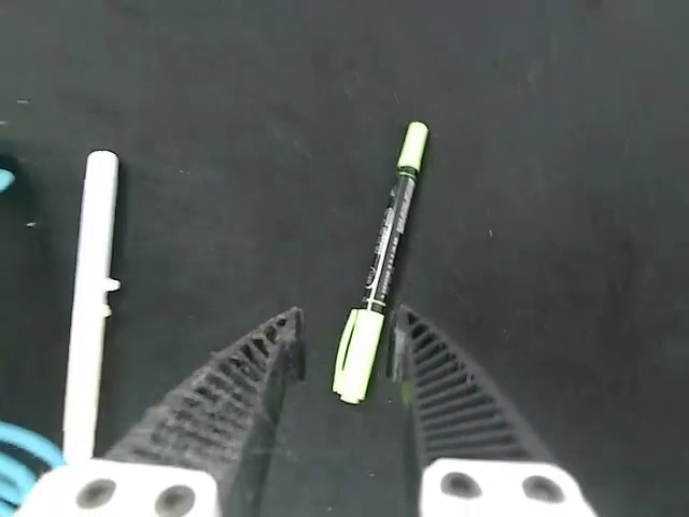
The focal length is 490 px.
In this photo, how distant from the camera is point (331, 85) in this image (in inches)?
10.05

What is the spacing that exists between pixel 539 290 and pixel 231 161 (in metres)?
0.164

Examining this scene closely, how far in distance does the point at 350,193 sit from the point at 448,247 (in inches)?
2.17

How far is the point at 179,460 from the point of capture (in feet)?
0.271

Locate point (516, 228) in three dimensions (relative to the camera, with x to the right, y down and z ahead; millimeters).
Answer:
(88, -11, 242)

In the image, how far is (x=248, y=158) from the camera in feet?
0.814

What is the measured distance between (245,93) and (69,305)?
0.135m

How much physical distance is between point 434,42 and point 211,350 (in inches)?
7.63

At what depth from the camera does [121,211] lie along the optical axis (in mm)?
243

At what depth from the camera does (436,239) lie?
0.240 m

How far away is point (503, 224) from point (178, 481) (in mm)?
204

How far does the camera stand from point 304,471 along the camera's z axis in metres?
0.216

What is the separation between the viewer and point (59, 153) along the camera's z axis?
24.7 cm

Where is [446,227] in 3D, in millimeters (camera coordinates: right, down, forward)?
(53, -12, 242)

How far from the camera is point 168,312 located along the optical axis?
0.232 metres

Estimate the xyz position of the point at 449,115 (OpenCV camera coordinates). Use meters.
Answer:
(0.057, -0.070, 0.252)

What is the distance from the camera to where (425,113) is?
0.253m
